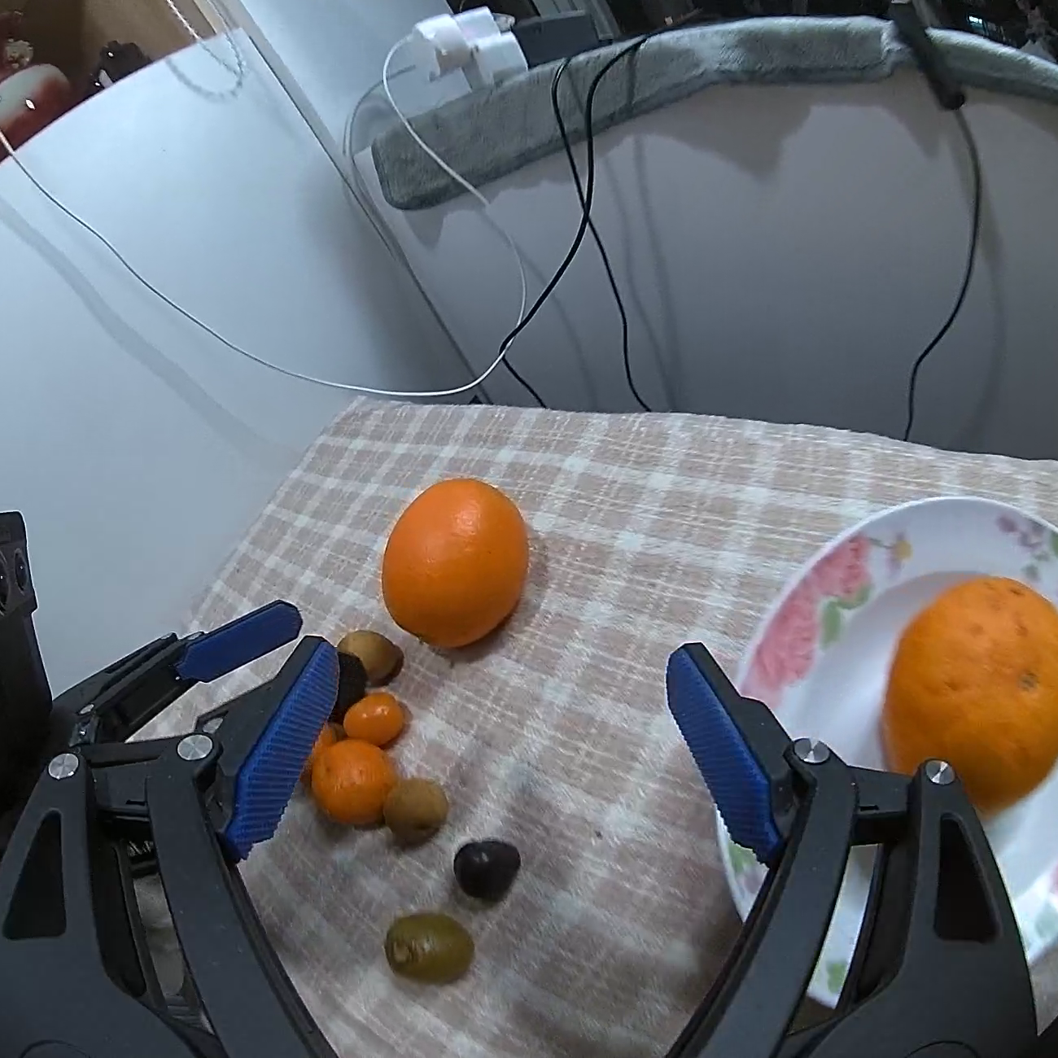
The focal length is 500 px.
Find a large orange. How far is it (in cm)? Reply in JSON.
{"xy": [456, 548], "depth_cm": 20.0}
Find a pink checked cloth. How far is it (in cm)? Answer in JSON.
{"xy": [668, 526], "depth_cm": 22.4}
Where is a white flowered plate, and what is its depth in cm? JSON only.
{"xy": [818, 659], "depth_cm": 13.9}
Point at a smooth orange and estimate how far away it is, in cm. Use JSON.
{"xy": [352, 776], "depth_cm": 18.0}
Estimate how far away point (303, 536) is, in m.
0.345
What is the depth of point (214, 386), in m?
0.351
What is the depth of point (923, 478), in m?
0.171
